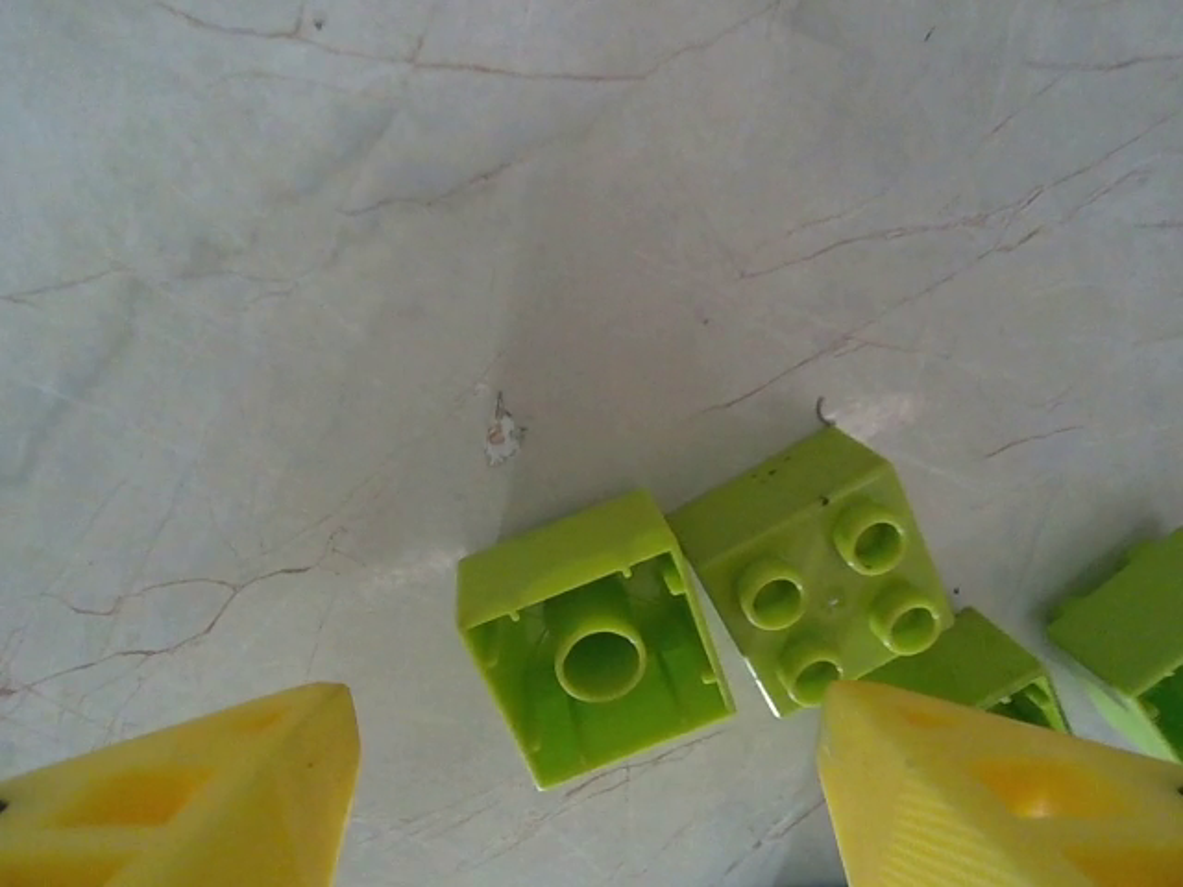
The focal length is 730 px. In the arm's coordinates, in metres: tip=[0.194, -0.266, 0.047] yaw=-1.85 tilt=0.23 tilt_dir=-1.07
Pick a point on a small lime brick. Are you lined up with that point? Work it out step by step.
Small lime brick: at (806, 553)
Where the gripper would land: (573, 670)
Gap right in the image ≈ 0.034 m
Gap up in the image ≈ 0.016 m
Image right, in the arm's axes = (cos(yaw), sin(yaw)) = (cos(-1.85), sin(-1.85)) = (-0.276, -0.961)
Image up, in the arm's axes = (-sin(yaw), cos(yaw)) = (0.961, -0.276)
Move = gap right × image right + gap up × image up = 0.034 × (-0.276, -0.961) + 0.016 × (0.961, -0.276) = (0.006, -0.037) m
Goal = tip + move = (0.194, -0.266) + (0.006, -0.037) = (0.200, -0.303) m
Distance to move = √(0.006² + (-0.037)²) = 0.037 m
Lined up (within 0.02 m)? 0.037 ≥ 0.02, so no
